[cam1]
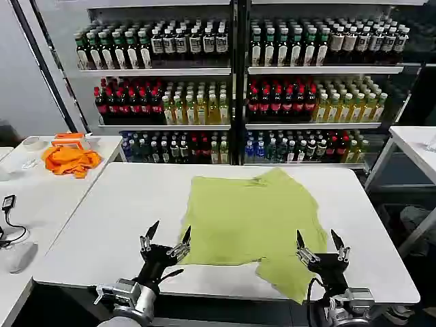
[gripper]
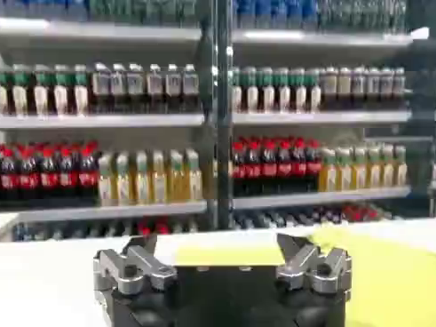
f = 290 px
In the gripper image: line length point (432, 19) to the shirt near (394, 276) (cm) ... 133.3
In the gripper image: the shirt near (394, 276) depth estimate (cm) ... 53.3
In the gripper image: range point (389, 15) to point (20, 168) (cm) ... 179.0
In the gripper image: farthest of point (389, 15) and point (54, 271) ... point (389, 15)
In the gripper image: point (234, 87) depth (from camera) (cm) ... 125.9
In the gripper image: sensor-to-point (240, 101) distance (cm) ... 127.0
